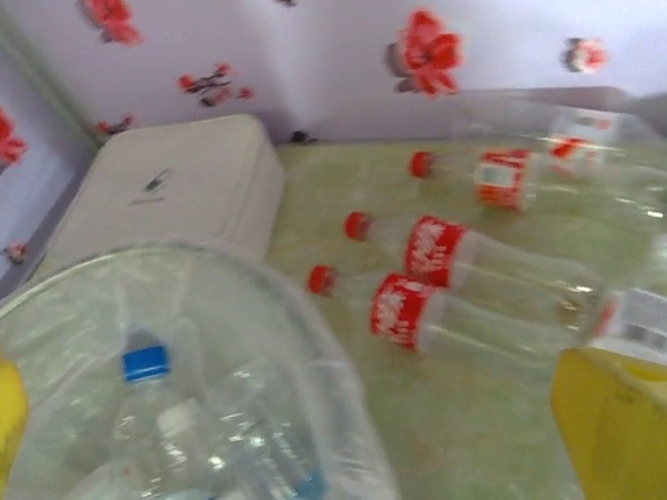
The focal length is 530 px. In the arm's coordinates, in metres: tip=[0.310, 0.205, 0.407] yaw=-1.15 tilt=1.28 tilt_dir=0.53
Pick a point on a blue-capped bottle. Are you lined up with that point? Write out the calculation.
Blue-capped bottle: pixel (144, 391)
Where the gripper would land, going straight down: below the image
Error right in the image: about -0.184 m
Error up in the image: about 0.121 m
Image right, in the arm's axes = (cos(yaw), sin(yaw)) = (cos(-1.15), sin(-1.15)) = (0.408, -0.913)
Image up, in the arm's axes = (-sin(yaw), cos(yaw)) = (0.913, 0.408)
Move = error right * image right + error up * image up = -0.184 * (0.408, -0.913) + 0.121 * (0.913, 0.408) = (0.035, 0.217) m
Target = tip + move = (0.310, 0.205) + (0.035, 0.217) = (0.345, 0.422) m
Length of the move = sqrt(0.035^2 + 0.217^2) = 0.220 m
Lined up (within 0.02 m)? 0.220 >= 0.02, so no
